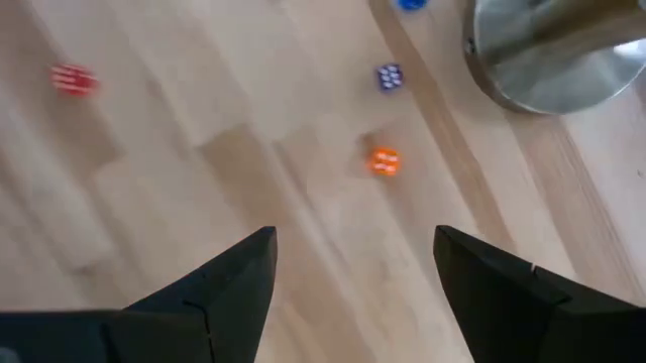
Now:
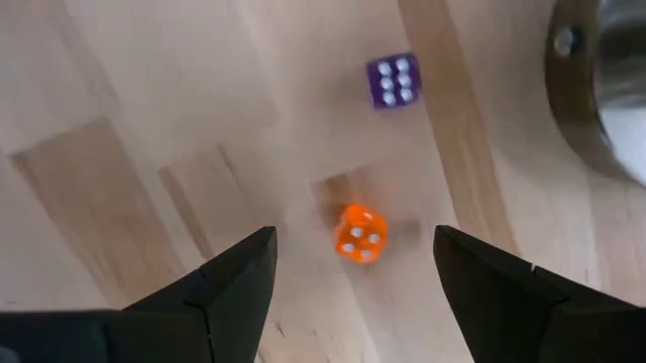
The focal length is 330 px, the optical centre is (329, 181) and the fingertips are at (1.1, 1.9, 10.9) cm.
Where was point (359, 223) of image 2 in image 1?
[383, 155]
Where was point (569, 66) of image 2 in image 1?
[473, 58]
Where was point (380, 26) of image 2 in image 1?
[377, 50]
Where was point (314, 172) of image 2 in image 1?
[355, 133]
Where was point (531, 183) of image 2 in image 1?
[474, 121]
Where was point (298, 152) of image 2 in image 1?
[345, 122]
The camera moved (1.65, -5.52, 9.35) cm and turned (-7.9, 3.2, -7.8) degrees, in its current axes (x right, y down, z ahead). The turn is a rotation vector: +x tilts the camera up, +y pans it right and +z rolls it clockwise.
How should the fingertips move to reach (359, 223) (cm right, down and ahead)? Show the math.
Same point in image 1: (383, 155)
Lens distortion: small
Without the rotation = (383, 155) rotated by (7.9, -3.2, 7.8) degrees = (371, 115)
Disparity in y = 115 − 223 = -108 px
Pixels from centre = 115 − 181 = -66 px
Depth = (focal length × move down − pixels from centre × move ahead) ÷ disparity = (330 × (-5.52) − (-66) × 9.35) ÷ (-108) = (-1821.6 − (-617.1)) ÷ (-108) = -1204.5 ÷ (-108) = 11.2 cm
Right of the camera = (x − centre x) × depth ÷ focal length = (359 − 329) × 11.2 ÷ 330 = 1.0 cm
Down from the camera = (y − centre y) × depth ÷ focal length = (223 − 181) × 11.2 ÷ 330 = 1.4 cm
From the fingertips = (right, down, depth) − fingertips = (1.0, 1.4, 11.2) − (1.1, 1.9, 10.9) = (-0.1, -0.5, 0.3) cm
Between the fingers? yes
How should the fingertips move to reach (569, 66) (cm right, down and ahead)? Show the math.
Same point in image 1: (473, 58)
Lens distortion: small
Without the rotation = (473, 58) rotated by (7.9, -3.2, 7.8) degrees = (478, 28)
Disparity in x = 478 − 569 = -91 px
Pixels from centre = 478 − 329 = 149 px
Depth = (focal length × move right − pixels from centre × move ahead) ÷ disparity = (330 × 1.65 − 149 × 9.35) ÷ (-91) = (544.5 − 1393.15) ÷ (-91) = -848.65 ÷ (-91) = 9.3 cm
Right of the camera = (x − centre x) × depth ÷ focal length = (569 − 329) × 9.3 ÷ 330 = 6.8 cm
Down from the camera = (y − centre y) × depth ÷ focal length = (66 − 181) × 9.3 ÷ 330 = -3.2 cm
From the fingertips = (right, down, depth) − fingertips = (6.8, -3.2, 9.3) − (1.1, 1.9, 10.9) = (5.7, -5.1, -1.6) cm
Between the fingers? no
